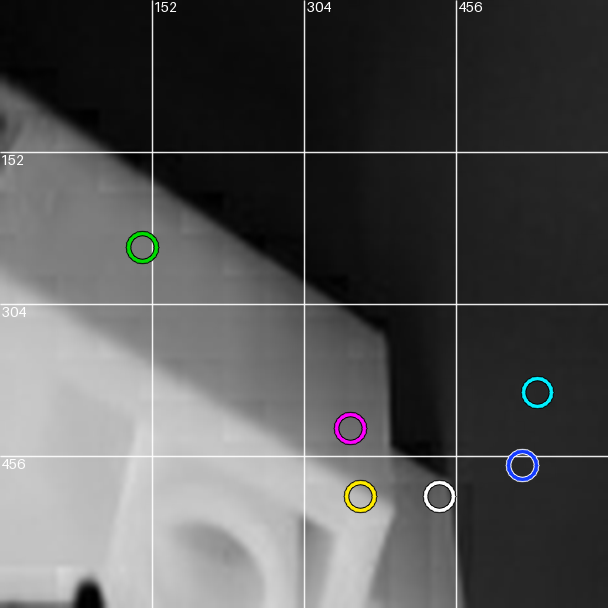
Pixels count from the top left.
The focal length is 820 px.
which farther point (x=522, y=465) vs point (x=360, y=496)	point (x=522, y=465)
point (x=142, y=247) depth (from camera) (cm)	14
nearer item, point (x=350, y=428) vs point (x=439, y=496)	point (x=350, y=428)
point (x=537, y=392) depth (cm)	16
